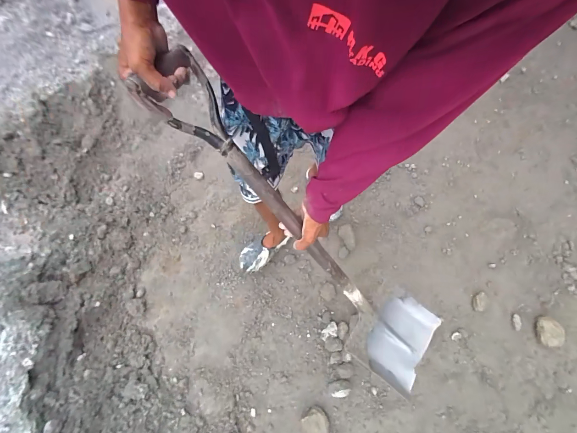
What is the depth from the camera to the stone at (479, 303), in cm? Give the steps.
Opposite edges: (479, 291), (479, 312)
Actual size parallel to the image plane ≈ 8.3 cm
Size in pixels = 312 - 291 = 21 px
Focal length ≈ 280 px
Depth = focal length × actual size / size in pixels = 280 × 8.3 / 21 = 110.7 cm
